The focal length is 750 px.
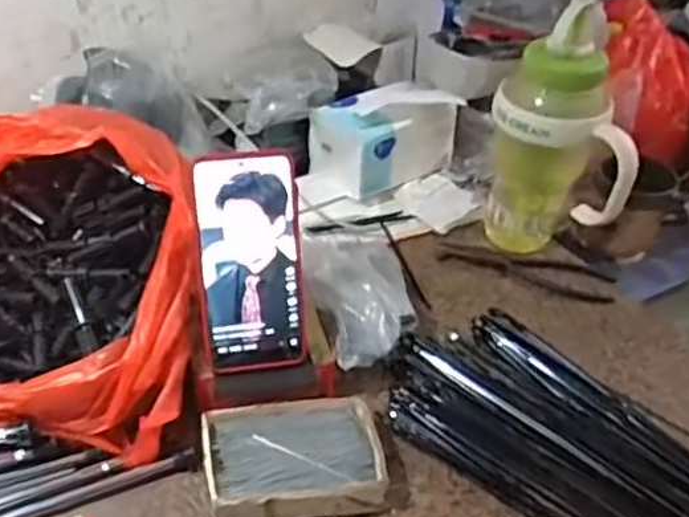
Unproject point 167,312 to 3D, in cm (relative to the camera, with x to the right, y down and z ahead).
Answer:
(-13.5, 4.1, 55.1)

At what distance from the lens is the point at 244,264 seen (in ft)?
1.835

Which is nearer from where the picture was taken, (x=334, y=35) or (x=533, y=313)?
(x=533, y=313)

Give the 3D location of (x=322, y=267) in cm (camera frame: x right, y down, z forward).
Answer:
(-2.1, 0.9, 64.7)

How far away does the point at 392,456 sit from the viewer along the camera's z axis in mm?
589

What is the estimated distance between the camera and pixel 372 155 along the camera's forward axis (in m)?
0.808

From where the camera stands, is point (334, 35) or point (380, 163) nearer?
point (380, 163)

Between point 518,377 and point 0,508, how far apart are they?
0.432 metres

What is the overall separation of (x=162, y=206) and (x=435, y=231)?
328 mm

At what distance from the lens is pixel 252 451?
0.553 metres

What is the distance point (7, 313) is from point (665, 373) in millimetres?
568

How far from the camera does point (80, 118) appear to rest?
610 mm

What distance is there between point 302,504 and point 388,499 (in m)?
0.071

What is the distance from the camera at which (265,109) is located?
825 mm

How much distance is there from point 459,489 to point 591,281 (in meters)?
0.321

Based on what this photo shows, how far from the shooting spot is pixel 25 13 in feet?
2.479

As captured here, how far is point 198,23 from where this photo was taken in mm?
873

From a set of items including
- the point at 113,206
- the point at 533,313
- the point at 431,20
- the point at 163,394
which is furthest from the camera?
the point at 431,20

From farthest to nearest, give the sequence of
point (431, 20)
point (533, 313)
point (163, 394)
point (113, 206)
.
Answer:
point (431, 20), point (533, 313), point (113, 206), point (163, 394)

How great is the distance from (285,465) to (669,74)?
688 mm

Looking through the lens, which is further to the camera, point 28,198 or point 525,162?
point 525,162

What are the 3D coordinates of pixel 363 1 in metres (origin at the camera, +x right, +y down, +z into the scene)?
(0.020, -0.326, 0.985)

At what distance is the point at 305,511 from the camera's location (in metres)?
0.519
